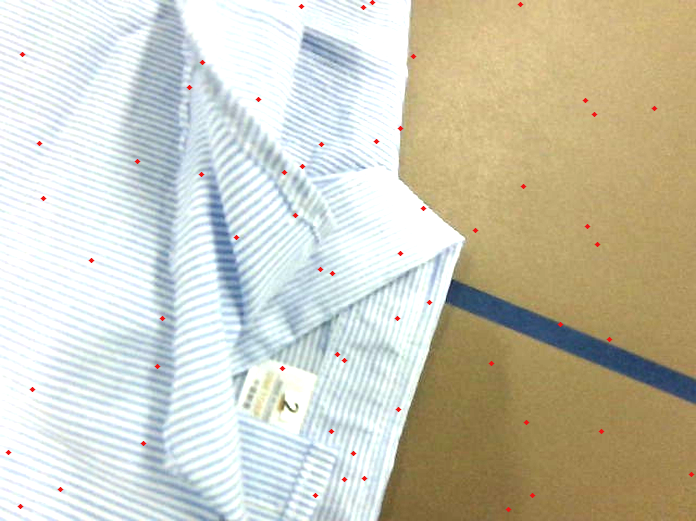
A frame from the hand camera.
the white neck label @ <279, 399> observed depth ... 17.7 cm
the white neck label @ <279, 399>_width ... 2.4 cm
